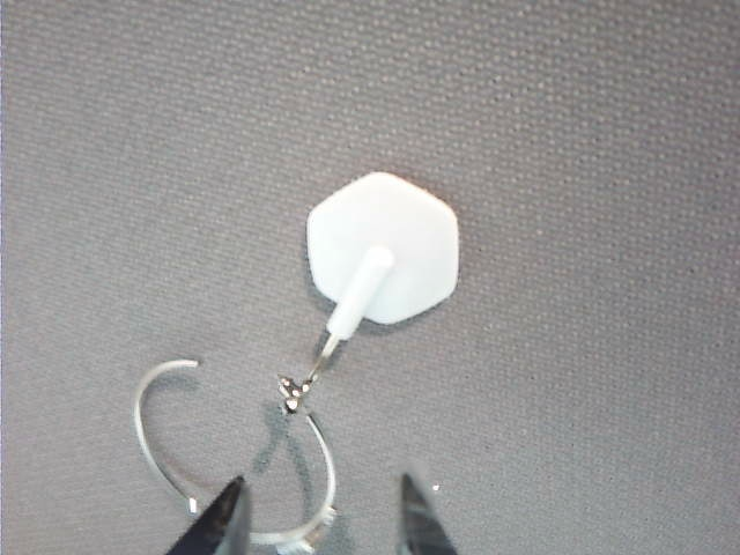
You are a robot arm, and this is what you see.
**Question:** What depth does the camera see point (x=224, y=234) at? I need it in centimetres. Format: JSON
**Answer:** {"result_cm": 11.1}

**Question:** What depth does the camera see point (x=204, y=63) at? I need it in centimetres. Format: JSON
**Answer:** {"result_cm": 9.9}

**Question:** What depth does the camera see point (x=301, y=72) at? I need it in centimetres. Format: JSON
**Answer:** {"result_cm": 9.8}

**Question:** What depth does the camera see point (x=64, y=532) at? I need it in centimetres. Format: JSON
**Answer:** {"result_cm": 15.2}

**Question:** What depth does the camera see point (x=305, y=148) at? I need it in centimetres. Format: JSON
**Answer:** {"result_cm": 10.3}

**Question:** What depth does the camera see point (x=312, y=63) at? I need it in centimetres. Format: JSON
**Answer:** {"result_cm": 9.7}

